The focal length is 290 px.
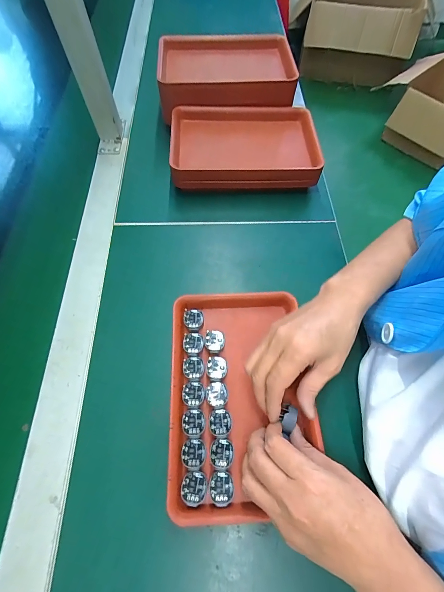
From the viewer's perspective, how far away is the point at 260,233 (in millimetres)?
453

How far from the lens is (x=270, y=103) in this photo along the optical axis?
507 mm

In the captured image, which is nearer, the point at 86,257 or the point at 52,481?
the point at 52,481

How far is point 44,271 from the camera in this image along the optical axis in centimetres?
62.1

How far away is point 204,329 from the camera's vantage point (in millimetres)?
367

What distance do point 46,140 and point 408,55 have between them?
206.6 cm

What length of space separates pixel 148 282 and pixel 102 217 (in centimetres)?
14.3

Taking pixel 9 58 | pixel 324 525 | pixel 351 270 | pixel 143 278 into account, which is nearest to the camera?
pixel 324 525

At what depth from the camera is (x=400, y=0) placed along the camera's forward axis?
1.539 metres

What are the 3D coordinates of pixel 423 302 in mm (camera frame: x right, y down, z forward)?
(178, 6, 257)

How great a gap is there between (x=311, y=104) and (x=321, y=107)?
0.065 m

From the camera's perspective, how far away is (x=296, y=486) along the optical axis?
0.773ft

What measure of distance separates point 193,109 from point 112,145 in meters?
0.161

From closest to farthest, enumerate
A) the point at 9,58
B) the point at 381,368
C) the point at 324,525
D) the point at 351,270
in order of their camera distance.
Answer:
the point at 324,525 → the point at 381,368 → the point at 351,270 → the point at 9,58

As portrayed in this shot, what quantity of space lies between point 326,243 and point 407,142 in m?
1.440

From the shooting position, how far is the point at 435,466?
0.218m

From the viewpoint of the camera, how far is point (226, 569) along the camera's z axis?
0.883ft

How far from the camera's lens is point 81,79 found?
0.447 m

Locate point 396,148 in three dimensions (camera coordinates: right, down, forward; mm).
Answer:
(944, -798, 1582)

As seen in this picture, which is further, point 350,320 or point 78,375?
point 78,375

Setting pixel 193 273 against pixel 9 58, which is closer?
pixel 193 273

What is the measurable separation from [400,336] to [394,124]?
1566 millimetres

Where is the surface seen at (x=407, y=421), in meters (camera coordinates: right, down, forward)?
(0.159, 0.108, 0.250)
